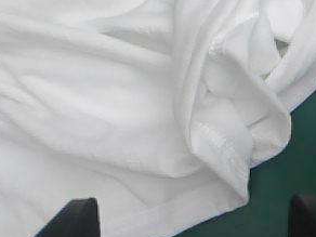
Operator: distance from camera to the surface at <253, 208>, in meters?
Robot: 0.300 m.
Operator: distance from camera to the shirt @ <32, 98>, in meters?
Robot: 0.321 m.
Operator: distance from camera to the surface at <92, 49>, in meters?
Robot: 0.303 m.
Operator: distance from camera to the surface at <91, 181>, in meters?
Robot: 0.316 m.
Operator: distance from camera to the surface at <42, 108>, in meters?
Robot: 0.321 m.
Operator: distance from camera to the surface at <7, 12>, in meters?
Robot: 0.317 m.
